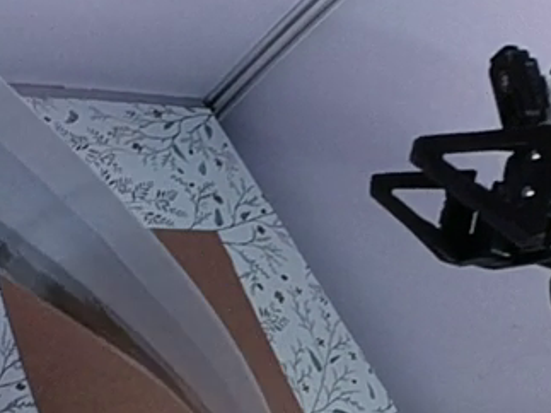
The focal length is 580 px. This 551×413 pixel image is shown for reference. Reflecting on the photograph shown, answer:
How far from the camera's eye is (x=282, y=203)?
88.3 centimetres

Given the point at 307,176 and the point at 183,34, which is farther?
the point at 307,176

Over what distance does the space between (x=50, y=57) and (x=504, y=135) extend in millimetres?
524

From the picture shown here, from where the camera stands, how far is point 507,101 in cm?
35.7

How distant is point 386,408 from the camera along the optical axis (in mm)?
733

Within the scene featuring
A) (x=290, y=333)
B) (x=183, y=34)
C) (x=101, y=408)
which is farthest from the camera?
(x=183, y=34)

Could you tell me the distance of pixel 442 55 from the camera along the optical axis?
2.447 ft

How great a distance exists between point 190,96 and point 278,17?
184 millimetres

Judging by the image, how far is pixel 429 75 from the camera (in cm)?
75.8

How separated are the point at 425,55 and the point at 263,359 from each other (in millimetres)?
454

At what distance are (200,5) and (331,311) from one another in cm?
44.2

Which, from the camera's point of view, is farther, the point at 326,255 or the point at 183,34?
the point at 326,255

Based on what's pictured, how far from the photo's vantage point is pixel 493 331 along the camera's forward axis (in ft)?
2.361

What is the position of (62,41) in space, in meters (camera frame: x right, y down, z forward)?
(-0.242, -0.191, 0.618)

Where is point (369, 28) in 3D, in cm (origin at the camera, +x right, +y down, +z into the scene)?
(13.1, -25.7, 80.2)

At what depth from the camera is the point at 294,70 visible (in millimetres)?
868

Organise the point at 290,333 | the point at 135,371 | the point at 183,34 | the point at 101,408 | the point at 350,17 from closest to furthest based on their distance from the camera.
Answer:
the point at 101,408 < the point at 135,371 < the point at 290,333 < the point at 183,34 < the point at 350,17

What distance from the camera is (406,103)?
0.777m

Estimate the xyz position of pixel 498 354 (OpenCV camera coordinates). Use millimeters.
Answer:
(298, 193, 717)

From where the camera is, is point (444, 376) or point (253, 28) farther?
point (253, 28)

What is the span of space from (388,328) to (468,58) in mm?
390

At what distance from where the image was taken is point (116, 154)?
2.178 feet

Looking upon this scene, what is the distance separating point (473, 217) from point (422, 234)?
1.57 inches
